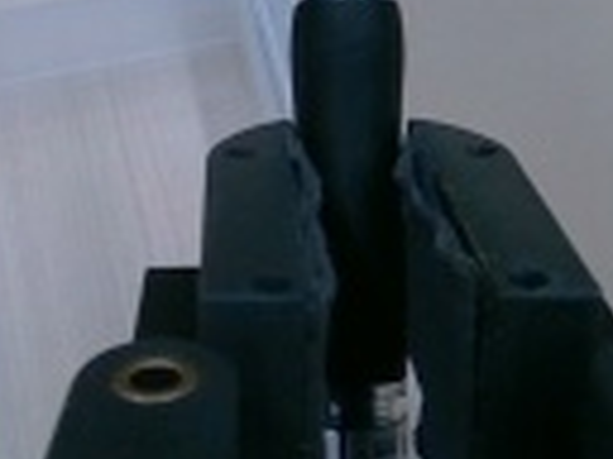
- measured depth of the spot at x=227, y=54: 7.1in.
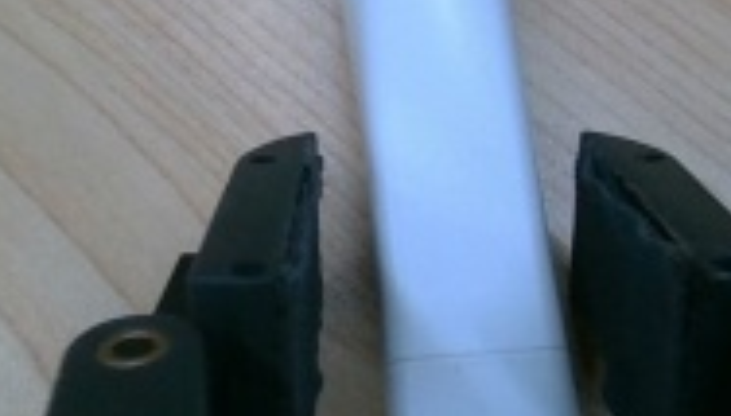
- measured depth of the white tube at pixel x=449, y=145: 3.8in.
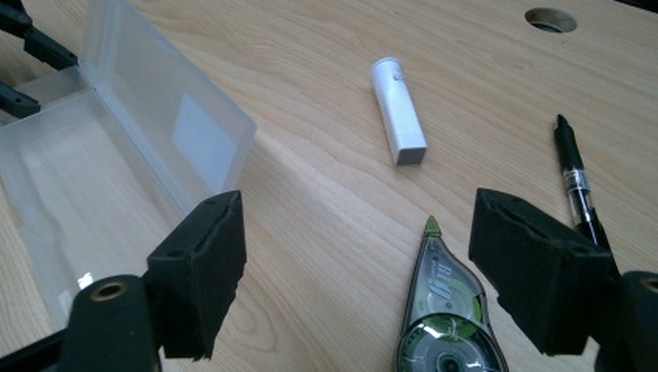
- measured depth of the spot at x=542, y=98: 10.7in.
